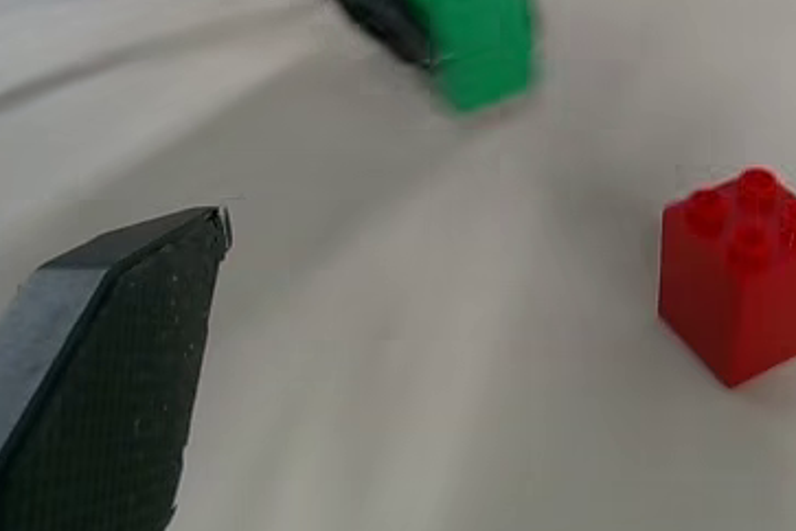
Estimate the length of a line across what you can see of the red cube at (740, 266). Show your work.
Physical span ≈ 4.9 cm
Edges: (701, 188), (788, 360)
Span in the image = √((788 - 701)² + (360 - 188)²) = 193 px
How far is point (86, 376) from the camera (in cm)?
6.7
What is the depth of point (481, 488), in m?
0.197
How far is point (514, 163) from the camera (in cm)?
29.6
